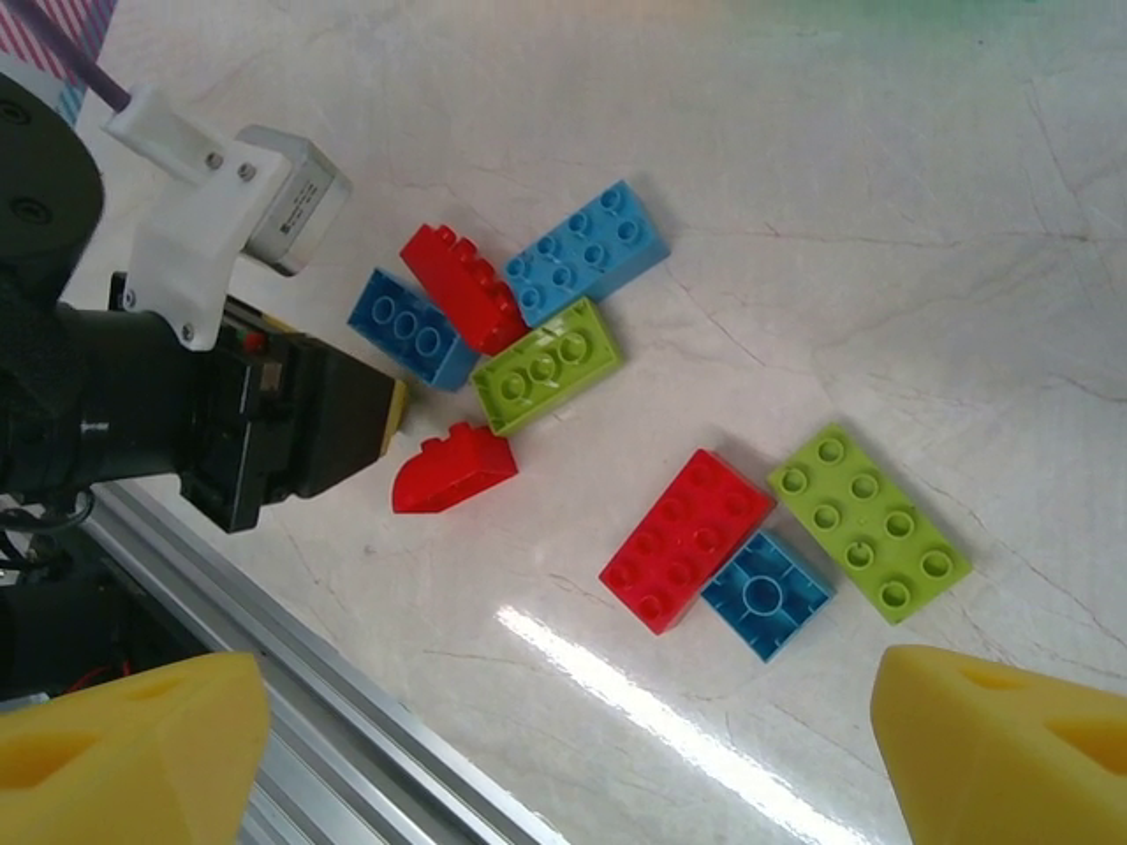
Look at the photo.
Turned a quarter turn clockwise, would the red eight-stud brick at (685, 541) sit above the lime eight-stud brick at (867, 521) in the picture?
Yes.
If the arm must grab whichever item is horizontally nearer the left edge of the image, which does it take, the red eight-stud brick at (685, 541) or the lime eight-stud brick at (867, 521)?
The red eight-stud brick.
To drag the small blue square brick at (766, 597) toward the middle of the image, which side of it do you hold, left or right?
Left.
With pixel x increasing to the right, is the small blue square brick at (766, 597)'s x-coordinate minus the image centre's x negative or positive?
Positive.
